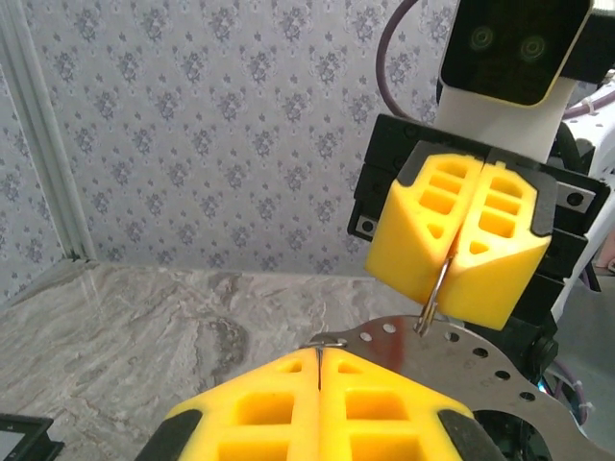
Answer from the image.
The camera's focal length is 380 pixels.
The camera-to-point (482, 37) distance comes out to 13.8 cm.
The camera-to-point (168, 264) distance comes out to 83.0 cm.
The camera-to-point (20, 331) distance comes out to 56.8 cm.
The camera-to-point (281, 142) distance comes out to 68.8 cm.
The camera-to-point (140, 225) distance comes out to 79.3 cm.
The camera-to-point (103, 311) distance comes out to 61.1 cm.
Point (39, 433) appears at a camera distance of 37.7 cm.
